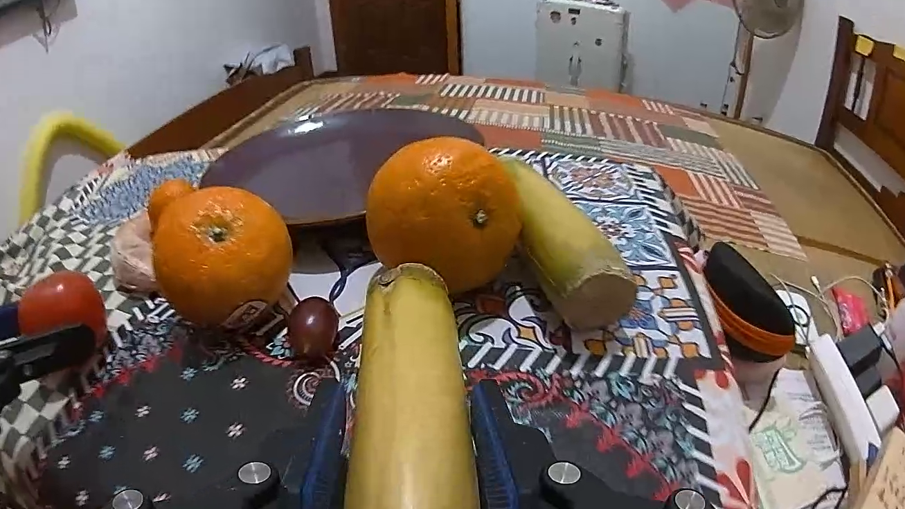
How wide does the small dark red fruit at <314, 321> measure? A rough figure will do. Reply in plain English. Something like 2 centimetres.
